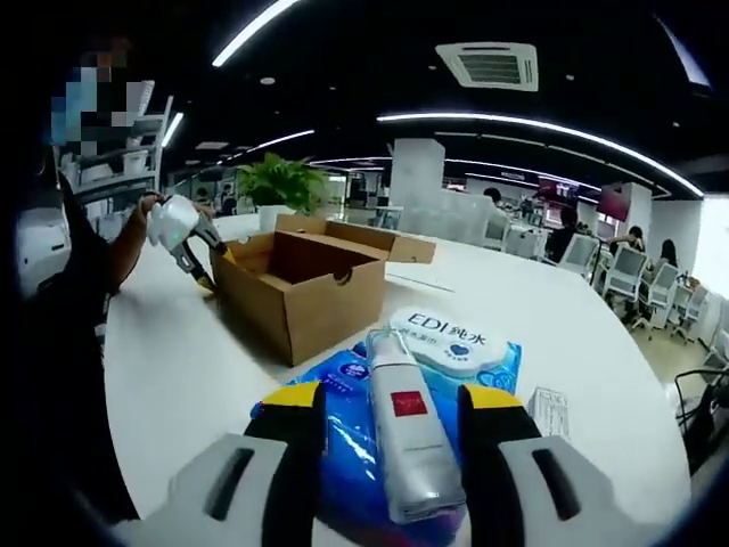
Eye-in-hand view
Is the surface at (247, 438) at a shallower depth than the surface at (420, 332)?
Yes
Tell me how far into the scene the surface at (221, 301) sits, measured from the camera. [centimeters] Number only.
34.9
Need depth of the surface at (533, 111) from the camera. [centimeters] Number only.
241.8
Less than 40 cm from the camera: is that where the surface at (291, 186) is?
No
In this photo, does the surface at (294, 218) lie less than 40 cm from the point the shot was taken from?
No
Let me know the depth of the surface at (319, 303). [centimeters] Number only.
23.8
